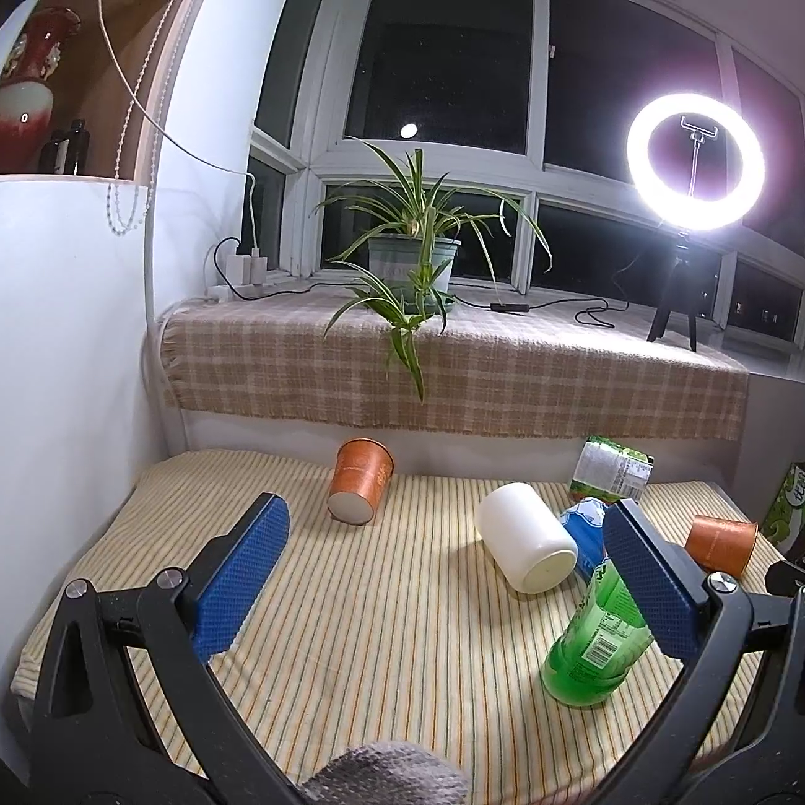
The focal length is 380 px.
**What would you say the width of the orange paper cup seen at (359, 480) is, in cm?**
6.1 centimeters

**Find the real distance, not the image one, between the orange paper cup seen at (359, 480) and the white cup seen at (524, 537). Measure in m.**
0.184 meters

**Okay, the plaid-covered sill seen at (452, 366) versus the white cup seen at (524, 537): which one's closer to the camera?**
The white cup

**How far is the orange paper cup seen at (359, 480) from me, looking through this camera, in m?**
0.397 meters

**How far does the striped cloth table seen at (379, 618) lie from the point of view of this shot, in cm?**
28.3 centimeters

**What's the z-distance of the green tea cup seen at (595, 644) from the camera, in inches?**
7.2 inches

